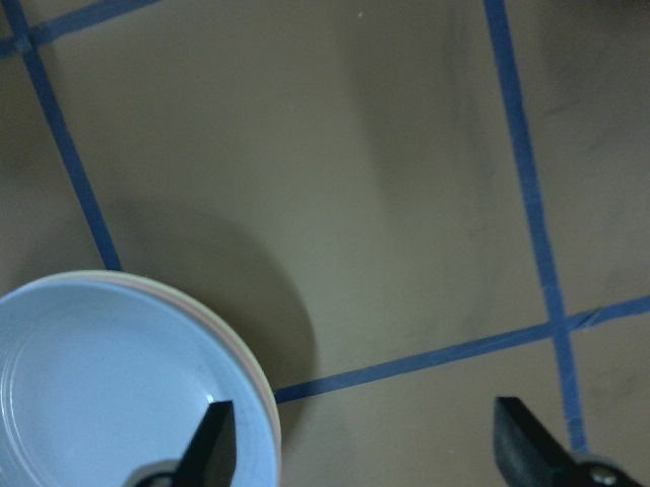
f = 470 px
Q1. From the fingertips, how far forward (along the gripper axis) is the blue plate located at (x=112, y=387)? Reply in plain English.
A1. For the fingertips to be even with the blue plate located at (x=112, y=387), the arm must advance 127 mm.

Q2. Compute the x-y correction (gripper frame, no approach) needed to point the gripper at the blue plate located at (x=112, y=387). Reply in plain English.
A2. The in-plane displacement from the gripper axis to the blue plate located at (x=112, y=387) amounts to 145 mm to the left and 46 mm down.

